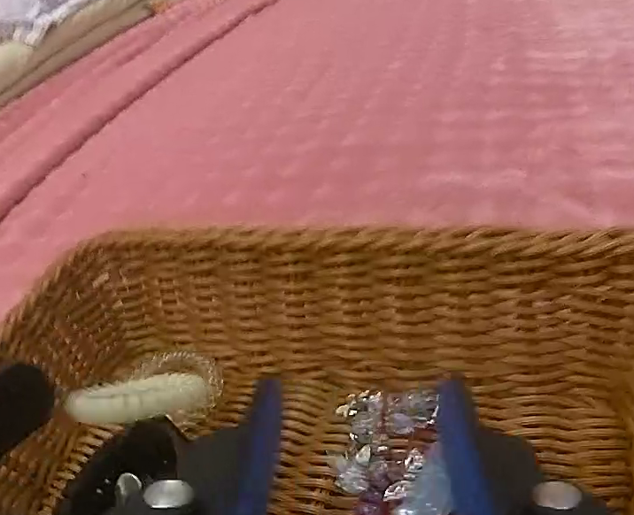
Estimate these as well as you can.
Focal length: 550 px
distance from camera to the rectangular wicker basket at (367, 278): 20.3 cm
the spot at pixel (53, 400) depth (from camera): 12.5 cm
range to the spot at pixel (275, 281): 22.1 cm
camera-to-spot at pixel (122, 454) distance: 17.5 cm
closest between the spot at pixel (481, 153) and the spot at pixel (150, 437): The spot at pixel (150, 437)
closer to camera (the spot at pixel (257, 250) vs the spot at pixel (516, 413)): The spot at pixel (516, 413)
